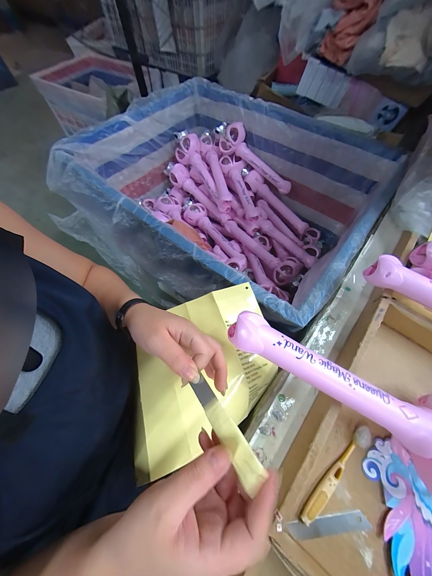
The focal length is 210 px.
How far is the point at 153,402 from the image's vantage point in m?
0.289

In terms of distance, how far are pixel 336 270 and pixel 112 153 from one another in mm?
753

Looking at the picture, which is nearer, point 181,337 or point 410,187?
point 181,337

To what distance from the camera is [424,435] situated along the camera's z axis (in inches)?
8.89

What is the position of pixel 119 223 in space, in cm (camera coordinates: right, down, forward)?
(-23.3, -15.7, 50.0)

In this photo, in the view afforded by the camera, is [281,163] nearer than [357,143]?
No

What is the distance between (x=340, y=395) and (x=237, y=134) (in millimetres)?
852

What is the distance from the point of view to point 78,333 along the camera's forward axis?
0.233 m

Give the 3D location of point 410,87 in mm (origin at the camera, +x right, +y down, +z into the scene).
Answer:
(511, -529, 542)

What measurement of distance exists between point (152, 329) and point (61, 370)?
0.103 metres

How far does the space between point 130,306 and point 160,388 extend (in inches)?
5.18

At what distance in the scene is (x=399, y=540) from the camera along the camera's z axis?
23.8 centimetres

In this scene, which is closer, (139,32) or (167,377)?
(167,377)

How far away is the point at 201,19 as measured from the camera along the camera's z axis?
1157 millimetres

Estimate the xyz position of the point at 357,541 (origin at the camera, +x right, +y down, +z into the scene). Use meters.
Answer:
(0.167, 0.301, 0.244)

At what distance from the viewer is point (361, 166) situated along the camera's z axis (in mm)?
628

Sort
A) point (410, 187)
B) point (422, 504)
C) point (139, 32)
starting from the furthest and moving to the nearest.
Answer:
point (139, 32)
point (410, 187)
point (422, 504)

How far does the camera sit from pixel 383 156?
59.0cm

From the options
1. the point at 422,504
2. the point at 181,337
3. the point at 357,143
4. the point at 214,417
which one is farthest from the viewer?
the point at 357,143

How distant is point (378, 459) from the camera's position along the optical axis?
0.273 metres

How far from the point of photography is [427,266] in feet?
1.105

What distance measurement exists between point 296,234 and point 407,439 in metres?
0.721

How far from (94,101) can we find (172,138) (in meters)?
1.064
